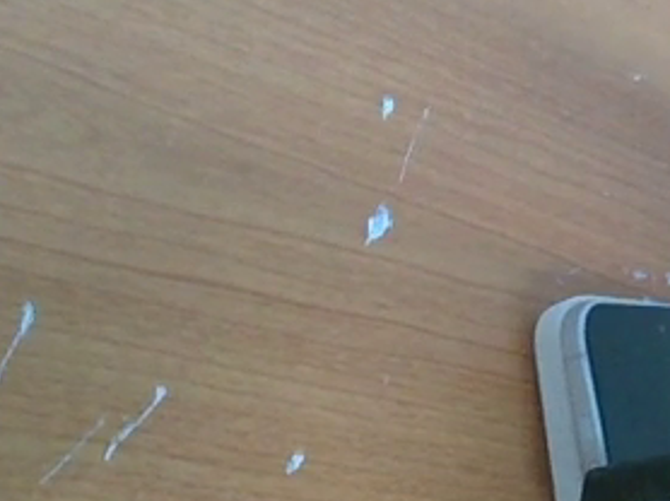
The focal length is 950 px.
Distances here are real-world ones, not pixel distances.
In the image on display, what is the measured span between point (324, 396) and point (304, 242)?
0.134 ft

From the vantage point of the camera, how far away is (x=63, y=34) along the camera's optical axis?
24.2 centimetres

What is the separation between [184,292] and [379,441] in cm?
6.0

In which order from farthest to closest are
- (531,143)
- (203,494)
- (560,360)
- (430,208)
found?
(531,143) > (430,208) > (560,360) > (203,494)

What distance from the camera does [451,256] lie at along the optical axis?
0.270 meters

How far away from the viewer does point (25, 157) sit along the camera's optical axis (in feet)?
0.742

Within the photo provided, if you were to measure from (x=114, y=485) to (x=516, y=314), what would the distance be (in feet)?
0.404

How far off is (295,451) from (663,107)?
201 millimetres

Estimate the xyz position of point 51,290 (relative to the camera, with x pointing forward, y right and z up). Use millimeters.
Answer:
(218, -60, -9)

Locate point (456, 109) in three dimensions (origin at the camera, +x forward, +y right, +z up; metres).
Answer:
(0.292, 0.038, 0.043)

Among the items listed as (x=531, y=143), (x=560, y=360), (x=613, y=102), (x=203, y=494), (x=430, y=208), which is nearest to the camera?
(x=203, y=494)

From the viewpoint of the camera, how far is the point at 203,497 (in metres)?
0.215

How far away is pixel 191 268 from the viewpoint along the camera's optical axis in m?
0.234

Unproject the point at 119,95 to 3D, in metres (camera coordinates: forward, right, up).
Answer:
(0.242, -0.051, 0.037)

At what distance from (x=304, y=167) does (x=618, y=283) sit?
0.364 ft

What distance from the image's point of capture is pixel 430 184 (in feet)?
0.906

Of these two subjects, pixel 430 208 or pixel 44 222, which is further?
pixel 430 208

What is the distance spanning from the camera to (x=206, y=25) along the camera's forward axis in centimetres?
26.1

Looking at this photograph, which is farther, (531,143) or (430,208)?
(531,143)

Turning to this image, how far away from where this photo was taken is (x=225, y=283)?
0.236m

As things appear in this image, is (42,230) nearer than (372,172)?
Yes

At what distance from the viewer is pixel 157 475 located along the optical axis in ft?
0.696

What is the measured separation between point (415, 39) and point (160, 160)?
3.76 inches
